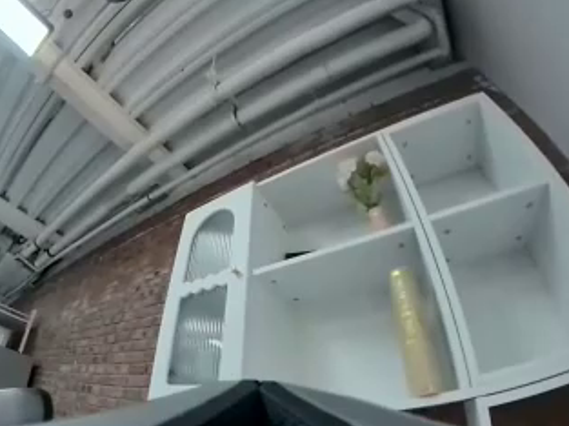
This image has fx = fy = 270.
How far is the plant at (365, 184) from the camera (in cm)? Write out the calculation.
Real size ≈ 15.0 cm
Endpoints: (358, 157), (372, 208)
Size in pixels = √((372 - 358)² + (208 - 157)²) = 53 px
Depth = focal length × real size / size in pixels = 270 × 15.0 / 53 = 76.4 cm
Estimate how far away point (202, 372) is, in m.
0.639
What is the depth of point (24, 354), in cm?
239.3
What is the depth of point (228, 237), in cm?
86.9
